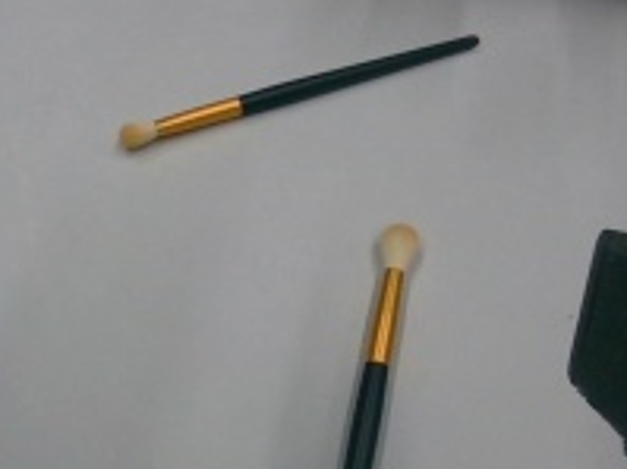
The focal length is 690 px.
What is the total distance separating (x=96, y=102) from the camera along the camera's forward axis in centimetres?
27.3

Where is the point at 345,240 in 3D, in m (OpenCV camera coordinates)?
(0.010, 0.003, 0.241)

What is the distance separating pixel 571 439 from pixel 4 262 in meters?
0.189

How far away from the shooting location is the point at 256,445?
19.5 centimetres

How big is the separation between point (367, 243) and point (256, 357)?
58 millimetres

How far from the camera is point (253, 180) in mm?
254

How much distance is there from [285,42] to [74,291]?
14.6cm

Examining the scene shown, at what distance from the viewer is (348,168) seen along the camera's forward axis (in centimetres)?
26.1

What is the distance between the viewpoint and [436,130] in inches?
10.88

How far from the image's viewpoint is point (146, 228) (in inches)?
9.35

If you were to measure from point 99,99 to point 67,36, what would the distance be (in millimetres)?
44

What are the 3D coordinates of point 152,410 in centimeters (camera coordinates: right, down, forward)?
(-4.8, 5.3, 19.8)

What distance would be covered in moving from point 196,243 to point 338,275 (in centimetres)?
5.0

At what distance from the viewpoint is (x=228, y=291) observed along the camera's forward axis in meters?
0.225

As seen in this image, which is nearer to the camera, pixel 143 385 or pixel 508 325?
pixel 143 385

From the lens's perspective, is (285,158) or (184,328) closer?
(184,328)

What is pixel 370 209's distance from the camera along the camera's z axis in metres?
0.250

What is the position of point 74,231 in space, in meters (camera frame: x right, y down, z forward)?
(-0.085, -0.001, 0.234)

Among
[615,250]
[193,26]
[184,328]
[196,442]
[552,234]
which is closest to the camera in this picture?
[615,250]

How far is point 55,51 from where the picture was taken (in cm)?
28.9

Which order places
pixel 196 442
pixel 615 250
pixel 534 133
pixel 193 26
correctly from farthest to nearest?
pixel 193 26
pixel 534 133
pixel 196 442
pixel 615 250

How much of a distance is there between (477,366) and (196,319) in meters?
0.089

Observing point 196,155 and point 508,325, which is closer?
point 508,325
